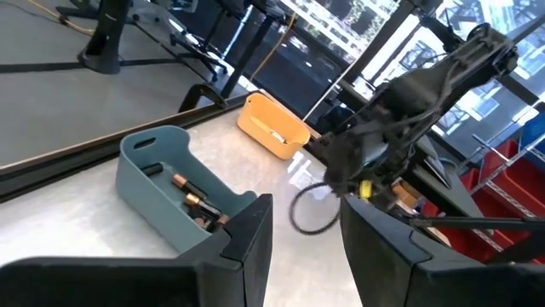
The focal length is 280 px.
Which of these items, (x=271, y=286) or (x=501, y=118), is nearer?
(x=271, y=286)

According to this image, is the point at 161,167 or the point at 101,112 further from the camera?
the point at 101,112

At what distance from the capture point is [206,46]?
291.2cm

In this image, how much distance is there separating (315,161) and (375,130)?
11.51 inches

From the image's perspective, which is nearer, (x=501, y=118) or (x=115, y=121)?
(x=115, y=121)

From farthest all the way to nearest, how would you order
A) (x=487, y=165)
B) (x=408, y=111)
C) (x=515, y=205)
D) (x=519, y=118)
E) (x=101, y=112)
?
(x=519, y=118) > (x=487, y=165) > (x=515, y=205) > (x=101, y=112) > (x=408, y=111)

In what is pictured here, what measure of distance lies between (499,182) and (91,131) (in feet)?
8.169

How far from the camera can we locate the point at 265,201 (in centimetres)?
9.4

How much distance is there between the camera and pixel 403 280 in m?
0.060

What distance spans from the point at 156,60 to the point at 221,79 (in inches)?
25.79

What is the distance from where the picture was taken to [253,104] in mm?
608

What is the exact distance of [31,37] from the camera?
1687mm

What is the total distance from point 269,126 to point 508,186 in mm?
1945

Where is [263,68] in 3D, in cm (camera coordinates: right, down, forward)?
(-11.2, -87.5, 275.4)

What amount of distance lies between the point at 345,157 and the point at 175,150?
232 millimetres

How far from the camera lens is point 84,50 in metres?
1.817

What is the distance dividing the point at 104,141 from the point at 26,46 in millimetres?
1899

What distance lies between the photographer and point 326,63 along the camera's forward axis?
267.1cm

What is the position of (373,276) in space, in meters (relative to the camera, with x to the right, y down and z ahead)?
(0.027, 0.033, 0.075)

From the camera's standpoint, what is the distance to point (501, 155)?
6.300ft

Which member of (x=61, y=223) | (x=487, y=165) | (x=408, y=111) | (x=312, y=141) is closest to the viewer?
(x=61, y=223)

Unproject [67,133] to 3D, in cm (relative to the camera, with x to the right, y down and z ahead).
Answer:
(-100.8, -11.2, 133.0)

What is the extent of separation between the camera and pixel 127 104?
1.742m
